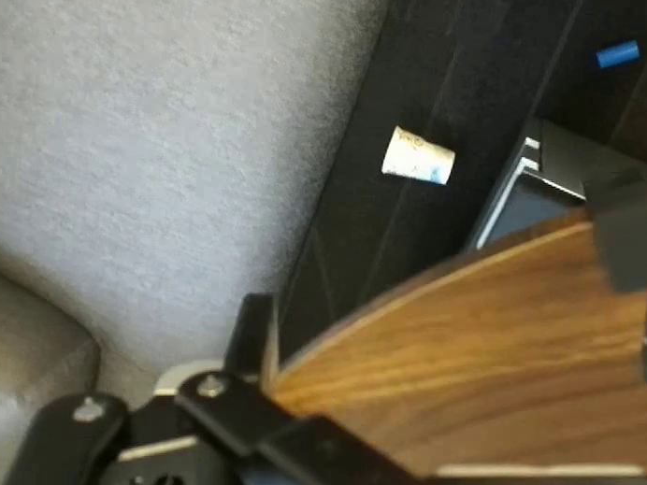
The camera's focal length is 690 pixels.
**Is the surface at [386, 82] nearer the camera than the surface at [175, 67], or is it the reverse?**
surface at [175, 67]

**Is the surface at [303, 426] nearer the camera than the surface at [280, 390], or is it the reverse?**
surface at [303, 426]

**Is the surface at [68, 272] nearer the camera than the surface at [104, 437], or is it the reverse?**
surface at [104, 437]

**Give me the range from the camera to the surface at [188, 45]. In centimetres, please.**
85.9

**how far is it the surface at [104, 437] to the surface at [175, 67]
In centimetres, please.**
82.5

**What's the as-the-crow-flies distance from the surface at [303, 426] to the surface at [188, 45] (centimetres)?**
82.5

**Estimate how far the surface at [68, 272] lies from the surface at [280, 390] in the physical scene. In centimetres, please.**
85.4

